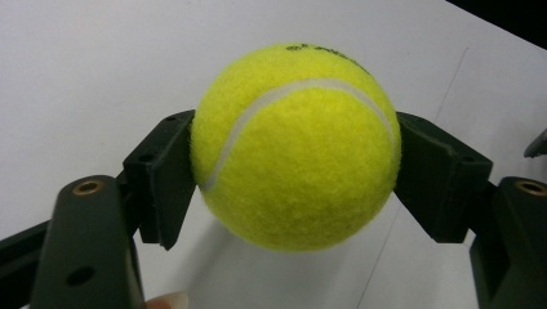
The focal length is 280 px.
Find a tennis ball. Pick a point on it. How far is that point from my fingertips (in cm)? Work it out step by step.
Where the fingertips would meet: at (285, 142), depth ≈ 10.8 cm
Tennis ball: at (294, 144), depth ≈ 5.9 cm
Ahead = object depth - fingertip depth = 5.9 - 10.8 = -4.9 cm
Right of the fingertips ≈ 0.0 cm
Down from the fingertips ≈ 0.3 cm
Total distance = sqrt(ahead^2 + right^2 + down^2) = sqrt((-4.9)^2 + 0.0^2 + 0.3^2) = 4.9 cm
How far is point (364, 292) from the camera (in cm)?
14.3
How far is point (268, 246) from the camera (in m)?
0.075
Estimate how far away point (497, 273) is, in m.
0.066
